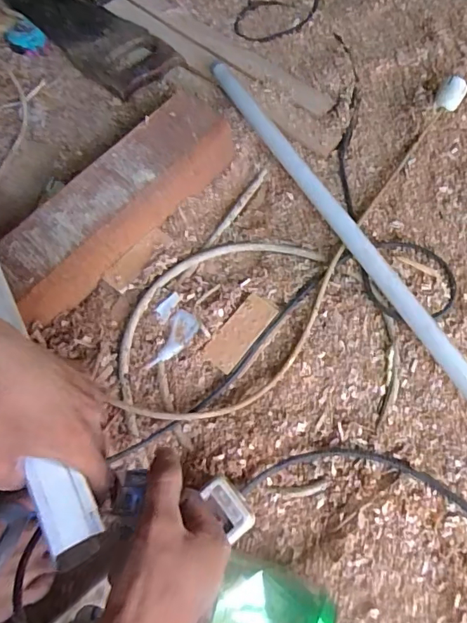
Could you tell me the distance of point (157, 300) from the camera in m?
0.58

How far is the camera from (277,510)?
484mm

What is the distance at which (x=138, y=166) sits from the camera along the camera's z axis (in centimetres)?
58.3

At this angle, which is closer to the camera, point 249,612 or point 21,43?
point 249,612

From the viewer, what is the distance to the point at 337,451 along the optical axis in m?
0.49

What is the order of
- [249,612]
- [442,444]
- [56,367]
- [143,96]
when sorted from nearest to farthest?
[56,367] < [249,612] < [442,444] < [143,96]

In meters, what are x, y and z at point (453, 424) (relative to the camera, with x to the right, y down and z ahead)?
(0.235, 0.119, 0.488)

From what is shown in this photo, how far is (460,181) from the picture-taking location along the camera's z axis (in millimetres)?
561

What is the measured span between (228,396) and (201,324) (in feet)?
0.29

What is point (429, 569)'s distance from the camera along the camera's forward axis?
0.45m

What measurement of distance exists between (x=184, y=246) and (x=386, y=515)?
1.283 feet

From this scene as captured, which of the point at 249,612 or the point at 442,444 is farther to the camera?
the point at 442,444

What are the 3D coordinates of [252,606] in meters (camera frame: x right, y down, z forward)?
(0.019, 0.253, 0.425)

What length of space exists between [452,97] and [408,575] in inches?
22.51

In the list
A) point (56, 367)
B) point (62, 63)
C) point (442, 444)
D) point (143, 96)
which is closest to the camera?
point (56, 367)

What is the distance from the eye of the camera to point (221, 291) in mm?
577

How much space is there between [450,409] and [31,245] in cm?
50.7

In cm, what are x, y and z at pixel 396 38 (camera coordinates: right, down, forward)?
(25.3, -42.5, 67.7)

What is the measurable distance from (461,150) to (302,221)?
0.23m

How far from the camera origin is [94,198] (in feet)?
1.89

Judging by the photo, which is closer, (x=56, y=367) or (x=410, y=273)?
(x=56, y=367)

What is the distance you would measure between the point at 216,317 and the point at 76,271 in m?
0.17

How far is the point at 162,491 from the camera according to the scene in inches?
12.50
